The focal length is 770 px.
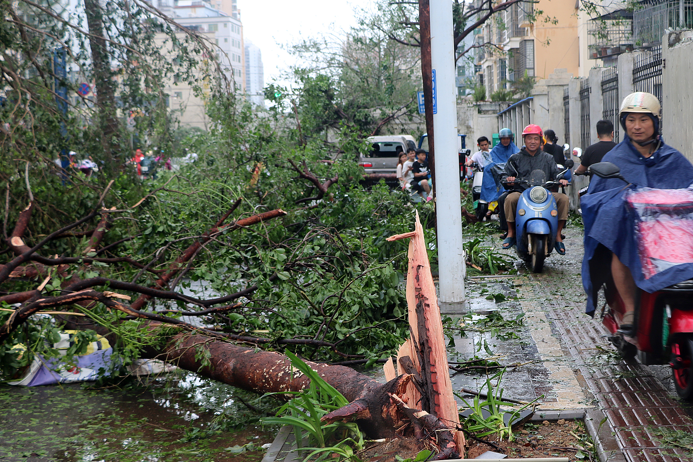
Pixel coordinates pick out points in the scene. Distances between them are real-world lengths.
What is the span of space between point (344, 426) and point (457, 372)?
5.59 ft

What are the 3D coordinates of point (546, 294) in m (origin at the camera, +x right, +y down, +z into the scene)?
(2.33, 0.74, 8.93)

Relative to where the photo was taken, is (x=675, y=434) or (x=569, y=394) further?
(x=569, y=394)

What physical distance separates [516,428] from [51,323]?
12.4ft

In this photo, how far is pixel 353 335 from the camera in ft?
21.0

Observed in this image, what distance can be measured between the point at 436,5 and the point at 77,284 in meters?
4.28

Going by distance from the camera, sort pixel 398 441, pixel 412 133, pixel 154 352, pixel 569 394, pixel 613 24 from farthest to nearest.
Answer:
pixel 412 133 > pixel 613 24 > pixel 154 352 > pixel 569 394 > pixel 398 441

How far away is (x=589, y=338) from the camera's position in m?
6.83

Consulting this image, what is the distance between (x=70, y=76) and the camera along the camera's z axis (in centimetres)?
1210

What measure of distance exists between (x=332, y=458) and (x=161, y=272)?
3.42 meters

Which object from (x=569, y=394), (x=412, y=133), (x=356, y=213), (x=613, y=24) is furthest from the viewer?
(x=412, y=133)

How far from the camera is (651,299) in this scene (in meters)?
4.86

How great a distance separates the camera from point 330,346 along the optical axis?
20.2 feet

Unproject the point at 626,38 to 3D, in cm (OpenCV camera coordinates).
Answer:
(1236, -852, 3368)

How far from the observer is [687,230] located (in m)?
4.85

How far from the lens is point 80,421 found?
5.77 metres

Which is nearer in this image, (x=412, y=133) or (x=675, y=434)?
(x=675, y=434)

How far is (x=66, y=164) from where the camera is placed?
34.6 feet

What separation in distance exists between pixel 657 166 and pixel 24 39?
884cm

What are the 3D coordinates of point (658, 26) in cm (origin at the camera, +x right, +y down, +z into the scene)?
(1138, -747, 2771)

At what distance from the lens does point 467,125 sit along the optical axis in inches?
1539

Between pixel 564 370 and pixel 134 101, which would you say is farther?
pixel 134 101

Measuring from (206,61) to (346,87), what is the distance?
70.6 feet
